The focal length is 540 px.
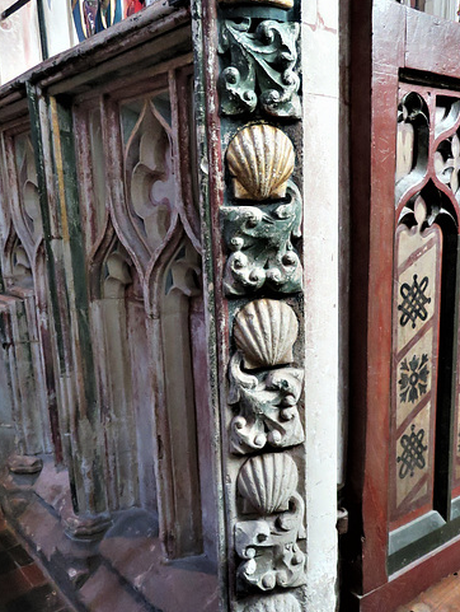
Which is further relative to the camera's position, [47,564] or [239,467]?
[47,564]

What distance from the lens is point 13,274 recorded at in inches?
89.1

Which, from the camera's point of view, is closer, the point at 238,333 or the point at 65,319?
the point at 238,333

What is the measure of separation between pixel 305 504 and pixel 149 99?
0.99m

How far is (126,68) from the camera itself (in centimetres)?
130

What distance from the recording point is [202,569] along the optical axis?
4.78 feet

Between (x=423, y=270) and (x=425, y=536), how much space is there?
77 centimetres

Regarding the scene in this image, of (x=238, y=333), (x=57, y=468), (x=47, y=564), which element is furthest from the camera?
(x=57, y=468)

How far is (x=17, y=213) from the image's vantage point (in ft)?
6.89

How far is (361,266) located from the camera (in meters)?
1.27

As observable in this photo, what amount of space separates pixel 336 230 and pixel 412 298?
48 centimetres

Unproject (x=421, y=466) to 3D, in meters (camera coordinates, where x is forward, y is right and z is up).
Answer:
(1.54, 0.56, -0.47)

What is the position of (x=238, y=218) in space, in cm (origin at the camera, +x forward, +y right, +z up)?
(93, 1, 15)

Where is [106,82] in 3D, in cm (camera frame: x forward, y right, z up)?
(140, -31, 56)

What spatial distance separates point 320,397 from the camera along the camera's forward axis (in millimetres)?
1090

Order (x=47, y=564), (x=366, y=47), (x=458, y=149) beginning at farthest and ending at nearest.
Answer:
1. (x=47, y=564)
2. (x=458, y=149)
3. (x=366, y=47)

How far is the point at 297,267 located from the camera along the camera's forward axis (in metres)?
0.99

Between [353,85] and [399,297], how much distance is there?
534 millimetres

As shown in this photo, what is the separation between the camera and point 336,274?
1075 mm

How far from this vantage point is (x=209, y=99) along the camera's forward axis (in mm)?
920

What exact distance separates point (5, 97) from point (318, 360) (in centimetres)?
133

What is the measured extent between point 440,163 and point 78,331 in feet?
3.73
